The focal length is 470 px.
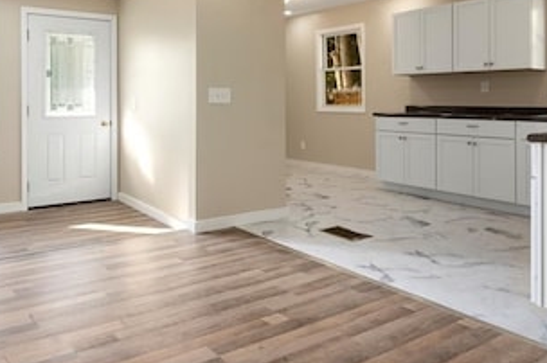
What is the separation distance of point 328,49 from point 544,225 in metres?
5.57

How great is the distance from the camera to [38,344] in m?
2.28

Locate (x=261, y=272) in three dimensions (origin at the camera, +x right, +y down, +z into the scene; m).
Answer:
(-0.11, 0.59, 3.38)

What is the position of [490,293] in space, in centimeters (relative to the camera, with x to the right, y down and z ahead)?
(124, 62, 323)

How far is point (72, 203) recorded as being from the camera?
17.0 feet

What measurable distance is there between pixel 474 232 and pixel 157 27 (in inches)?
136

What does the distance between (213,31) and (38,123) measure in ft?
7.53

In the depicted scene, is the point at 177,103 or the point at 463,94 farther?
the point at 463,94

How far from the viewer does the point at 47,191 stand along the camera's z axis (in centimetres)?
498

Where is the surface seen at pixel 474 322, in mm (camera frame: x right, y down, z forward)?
(998, 694, 2842)

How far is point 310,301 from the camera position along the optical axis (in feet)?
9.76

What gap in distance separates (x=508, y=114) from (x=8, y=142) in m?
5.48

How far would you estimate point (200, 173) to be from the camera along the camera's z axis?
4.15m

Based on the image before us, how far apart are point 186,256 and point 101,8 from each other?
319 centimetres

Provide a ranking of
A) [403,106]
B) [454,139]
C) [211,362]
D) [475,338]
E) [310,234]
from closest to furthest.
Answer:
[211,362] → [475,338] → [310,234] → [454,139] → [403,106]

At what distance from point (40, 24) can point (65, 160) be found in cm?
155

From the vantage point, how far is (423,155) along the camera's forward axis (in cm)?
593

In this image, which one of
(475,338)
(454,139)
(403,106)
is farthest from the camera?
(403,106)

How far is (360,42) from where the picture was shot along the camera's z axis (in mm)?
7213

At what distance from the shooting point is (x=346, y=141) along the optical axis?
296 inches

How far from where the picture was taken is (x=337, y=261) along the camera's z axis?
365 cm

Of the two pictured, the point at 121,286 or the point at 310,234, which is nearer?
the point at 121,286

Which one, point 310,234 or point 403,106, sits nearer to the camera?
point 310,234
